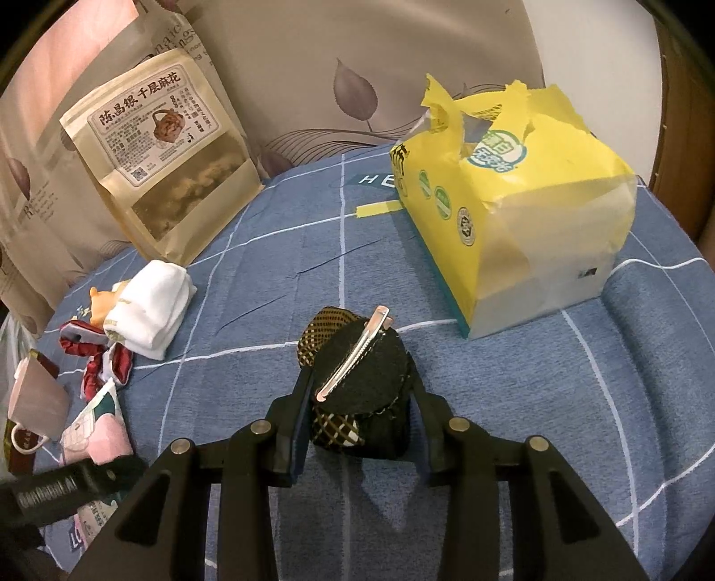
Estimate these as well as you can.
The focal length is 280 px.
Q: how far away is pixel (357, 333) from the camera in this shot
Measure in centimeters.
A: About 11.1cm.
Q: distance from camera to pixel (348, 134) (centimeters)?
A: About 32.4cm.
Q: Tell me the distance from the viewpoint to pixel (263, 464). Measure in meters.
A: About 0.064m.
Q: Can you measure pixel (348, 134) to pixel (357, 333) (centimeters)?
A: About 32.2cm.
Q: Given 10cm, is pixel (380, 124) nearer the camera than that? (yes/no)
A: No.
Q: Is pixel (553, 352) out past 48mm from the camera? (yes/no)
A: Yes.
